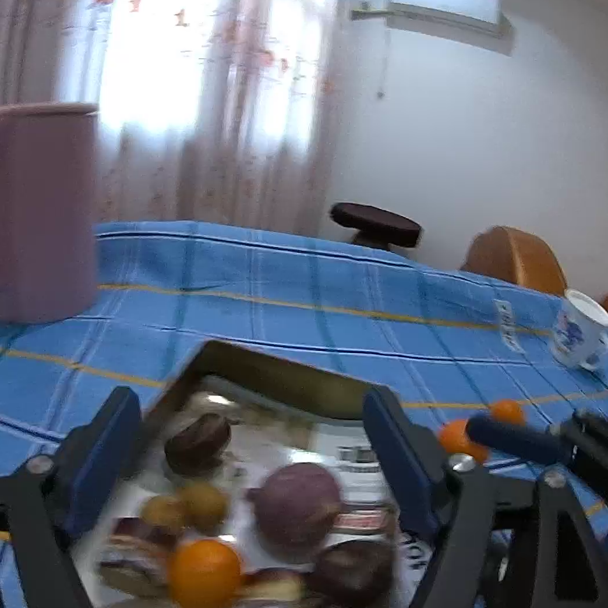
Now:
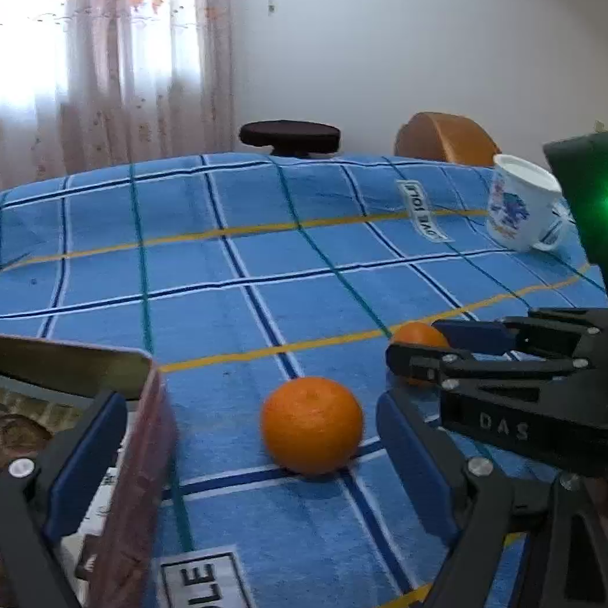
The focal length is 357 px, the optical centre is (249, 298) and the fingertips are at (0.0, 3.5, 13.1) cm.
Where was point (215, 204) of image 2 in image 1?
[372, 290]
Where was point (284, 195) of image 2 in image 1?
[420, 296]
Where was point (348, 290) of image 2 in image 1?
[463, 375]
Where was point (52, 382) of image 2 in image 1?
[281, 398]
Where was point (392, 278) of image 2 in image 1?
[489, 372]
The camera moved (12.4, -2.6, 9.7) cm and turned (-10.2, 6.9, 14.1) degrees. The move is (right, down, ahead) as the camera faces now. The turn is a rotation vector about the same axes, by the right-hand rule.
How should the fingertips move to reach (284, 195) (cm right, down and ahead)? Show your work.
Same point in image 1: (420, 296)
Lens distortion: too large to triangulate
Depth ≈ 35.7 cm
Right of the camera ≈ 3.6 cm
Down from the camera ≈ -10.6 cm
Offset = (right, down, depth) - fingertips = (3.6, -10.6, 35.7) - (0.0, 3.5, 13.1) = (3.6, -14.1, 22.6) cm
Would the fingertips close on that exact spot? no
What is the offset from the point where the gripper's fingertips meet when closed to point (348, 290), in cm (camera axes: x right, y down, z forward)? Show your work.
Same point in image 1: (463, 375)
Lens distortion: too large to triangulate
Depth ≈ 27.2 cm
Right of the camera ≈ 7.8 cm
Down from the camera ≈ -0.6 cm
Offset = (right, down, depth) - fingertips = (7.8, -0.6, 27.2) - (0.0, 3.5, 13.1) = (7.8, -4.1, 14.1) cm
Would the fingertips close on that exact spot? no
